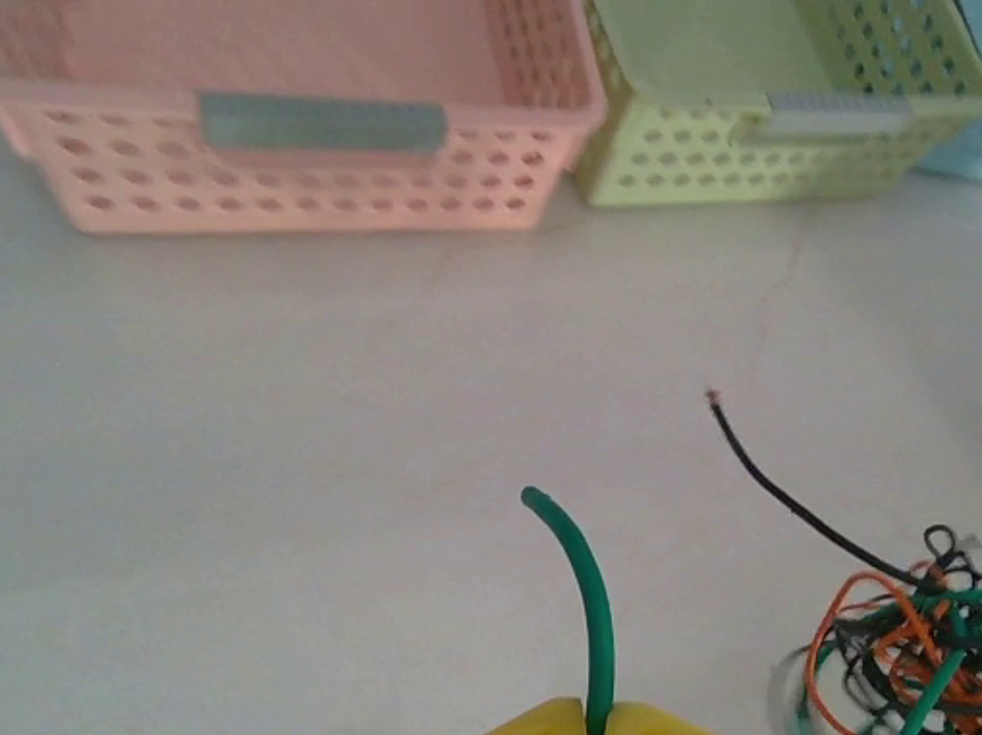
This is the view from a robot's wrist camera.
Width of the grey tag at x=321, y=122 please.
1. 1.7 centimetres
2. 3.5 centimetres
1
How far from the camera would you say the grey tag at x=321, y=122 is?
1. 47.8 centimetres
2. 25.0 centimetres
2
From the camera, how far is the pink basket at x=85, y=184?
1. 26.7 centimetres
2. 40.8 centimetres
1
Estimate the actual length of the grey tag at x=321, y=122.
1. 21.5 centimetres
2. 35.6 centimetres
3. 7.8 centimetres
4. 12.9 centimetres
3
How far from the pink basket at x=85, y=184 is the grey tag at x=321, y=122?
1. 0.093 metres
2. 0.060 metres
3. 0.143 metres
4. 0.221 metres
1
